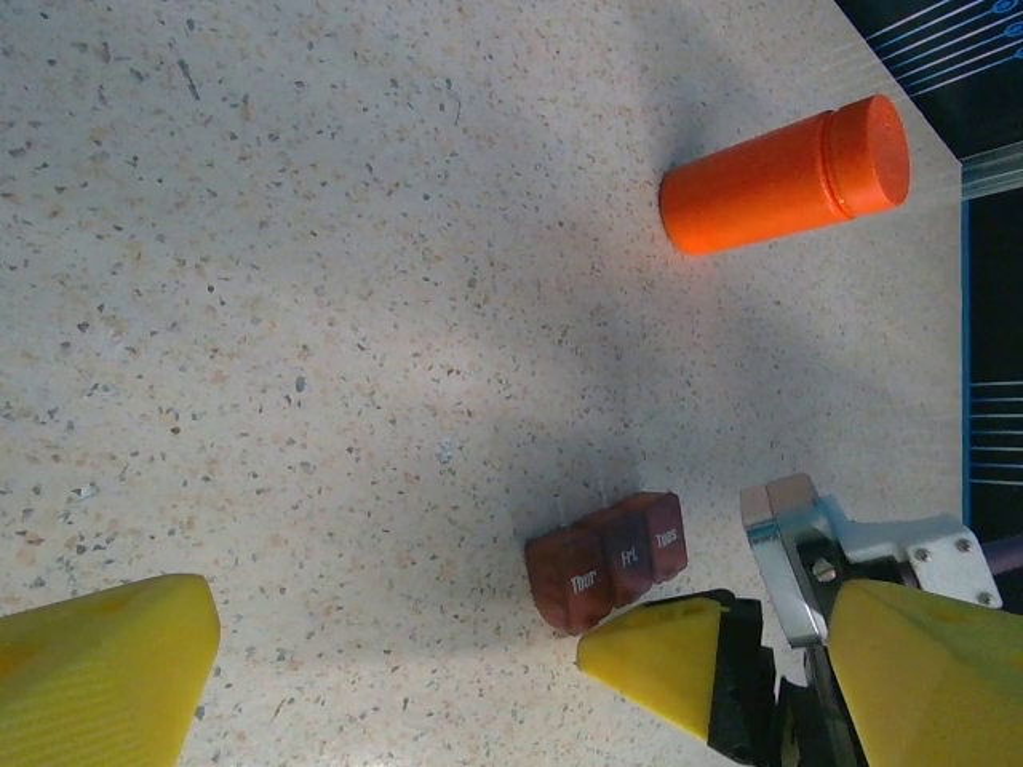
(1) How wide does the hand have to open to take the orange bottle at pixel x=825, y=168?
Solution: About 5.0 cm.
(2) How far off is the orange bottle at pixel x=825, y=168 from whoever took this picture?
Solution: About 27.6 cm.
